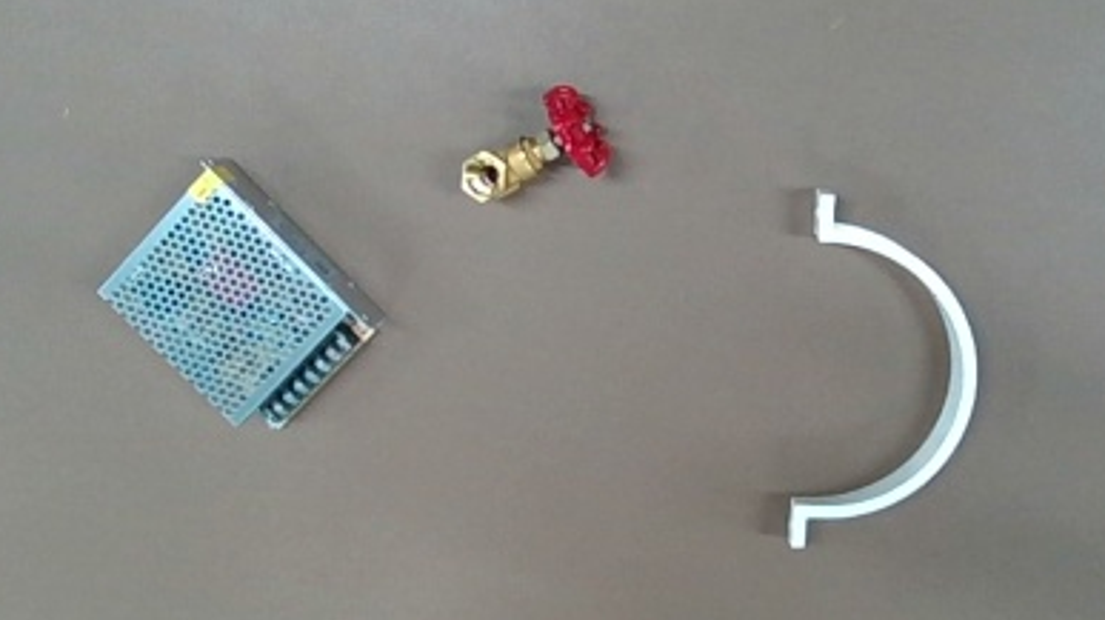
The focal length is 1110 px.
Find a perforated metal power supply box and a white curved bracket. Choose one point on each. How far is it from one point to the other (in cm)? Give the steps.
Perforated metal power supply box: at (226, 287), depth ≈ 61.6 cm
White curved bracket: at (937, 447), depth ≈ 60.2 cm
Difference in the image plane ≈ 40.1 cm
Depth difference = 61.6 - 60.2 = 1.4 cm
Distance = √(difference in the image plane² + depth difference²) = √(40.1² + 1.4²) = 40.1 cm
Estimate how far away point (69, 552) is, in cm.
69.2
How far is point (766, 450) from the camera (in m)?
0.634
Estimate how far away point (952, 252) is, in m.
0.603
